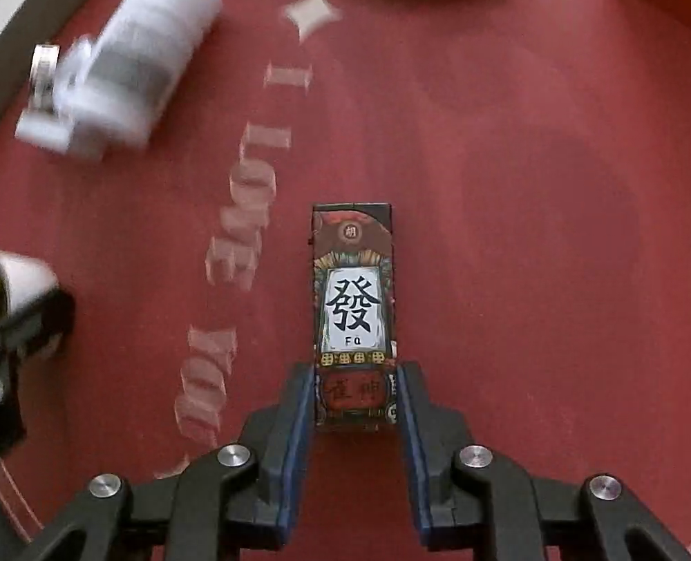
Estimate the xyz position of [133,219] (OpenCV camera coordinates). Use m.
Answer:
(-0.086, -0.024, 0.156)

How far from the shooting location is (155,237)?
15.4cm

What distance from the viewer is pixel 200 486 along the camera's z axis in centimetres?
6.6

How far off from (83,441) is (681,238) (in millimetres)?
261

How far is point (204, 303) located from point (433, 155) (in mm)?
96

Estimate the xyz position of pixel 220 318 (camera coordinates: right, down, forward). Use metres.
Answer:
(-0.045, 0.014, 0.148)

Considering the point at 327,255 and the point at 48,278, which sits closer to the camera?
the point at 327,255

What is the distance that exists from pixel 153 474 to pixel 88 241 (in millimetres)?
102

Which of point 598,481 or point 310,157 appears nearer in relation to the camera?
point 598,481

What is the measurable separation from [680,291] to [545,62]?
101mm

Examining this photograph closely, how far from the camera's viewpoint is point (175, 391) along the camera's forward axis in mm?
149

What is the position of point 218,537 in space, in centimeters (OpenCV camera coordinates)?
(-1.9, 3.9, 5.4)

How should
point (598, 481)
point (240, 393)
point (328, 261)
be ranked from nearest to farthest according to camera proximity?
point (598, 481) → point (328, 261) → point (240, 393)

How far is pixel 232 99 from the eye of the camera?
0.152 metres

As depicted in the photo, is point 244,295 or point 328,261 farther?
point 244,295

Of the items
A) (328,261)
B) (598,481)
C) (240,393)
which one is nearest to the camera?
(598,481)

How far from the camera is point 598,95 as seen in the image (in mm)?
131

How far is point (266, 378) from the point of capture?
0.144m

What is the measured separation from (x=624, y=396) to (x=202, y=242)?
163 millimetres

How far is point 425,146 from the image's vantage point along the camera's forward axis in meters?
0.140

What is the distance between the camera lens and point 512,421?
130 mm

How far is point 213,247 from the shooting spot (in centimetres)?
15.0

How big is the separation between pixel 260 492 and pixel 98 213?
14.4 centimetres
